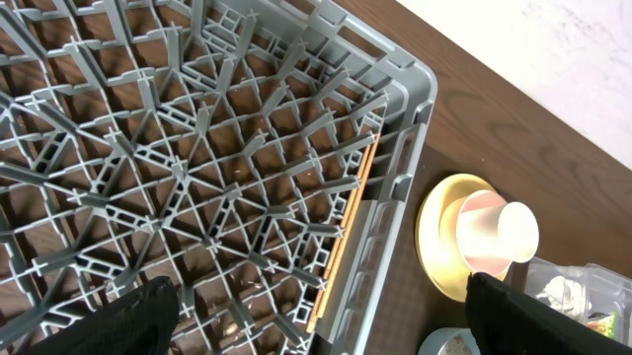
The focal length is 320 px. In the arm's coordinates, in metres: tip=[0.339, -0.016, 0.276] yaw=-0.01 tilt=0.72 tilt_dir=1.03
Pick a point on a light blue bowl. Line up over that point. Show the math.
Light blue bowl: pixel (441, 335)
Spot straight below the gripper: (212, 244)
Offset right in the image: about 0.301 m
Offset up in the image: about -0.126 m
Image right, in the arm's axes = (cos(yaw), sin(yaw)) = (cos(-0.01), sin(-0.01)) = (1.000, -0.010)
Image up, in the arm's axes = (-sin(yaw), cos(yaw)) = (0.010, 1.000)
Move = offset right * image right + offset up * image up = 0.301 * (1.000, -0.010) + (-0.126) * (0.010, 1.000) = (0.300, -0.129) m
New position = tip + move = (0.339, -0.016) + (0.300, -0.129) = (0.639, -0.145) m
Distance to move = sqrt(0.300^2 + (-0.129)^2) = 0.327 m
Lined up to begin with (within 0.02 m)? 0.327 >= 0.02, so no
